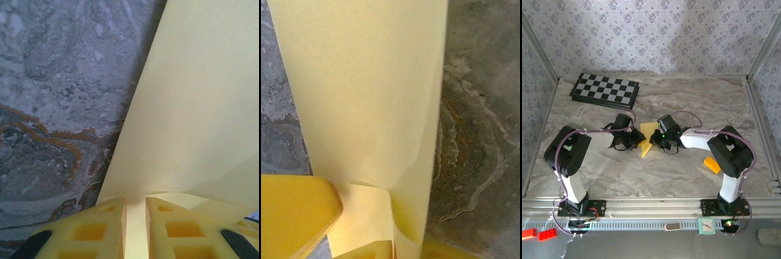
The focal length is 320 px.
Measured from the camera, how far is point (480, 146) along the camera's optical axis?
0.09m

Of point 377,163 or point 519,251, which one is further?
point 377,163

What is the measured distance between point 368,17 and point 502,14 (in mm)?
41

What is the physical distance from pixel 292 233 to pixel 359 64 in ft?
0.18

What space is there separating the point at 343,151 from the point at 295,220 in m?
0.03

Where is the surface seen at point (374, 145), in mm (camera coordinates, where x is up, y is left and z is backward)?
(-5, 5, -109)

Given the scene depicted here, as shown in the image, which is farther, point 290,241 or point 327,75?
point 327,75

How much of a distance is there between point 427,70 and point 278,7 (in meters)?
0.07

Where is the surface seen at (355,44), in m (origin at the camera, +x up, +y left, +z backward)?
(0.027, 0.011, -0.104)

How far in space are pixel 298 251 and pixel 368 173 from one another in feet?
0.11

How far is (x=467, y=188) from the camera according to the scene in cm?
9.2

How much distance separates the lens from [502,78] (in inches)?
3.12

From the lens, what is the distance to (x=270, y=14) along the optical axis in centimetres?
13.3

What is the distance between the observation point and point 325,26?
4.41 inches

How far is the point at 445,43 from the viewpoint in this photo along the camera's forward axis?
0.284 feet

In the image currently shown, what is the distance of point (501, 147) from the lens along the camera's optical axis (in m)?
0.08

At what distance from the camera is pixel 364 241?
0.12 metres

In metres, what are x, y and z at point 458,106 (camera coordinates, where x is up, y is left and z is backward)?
(0.006, -0.019, -0.088)

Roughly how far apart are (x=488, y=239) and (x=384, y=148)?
42 mm

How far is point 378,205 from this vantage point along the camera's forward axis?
0.371 ft
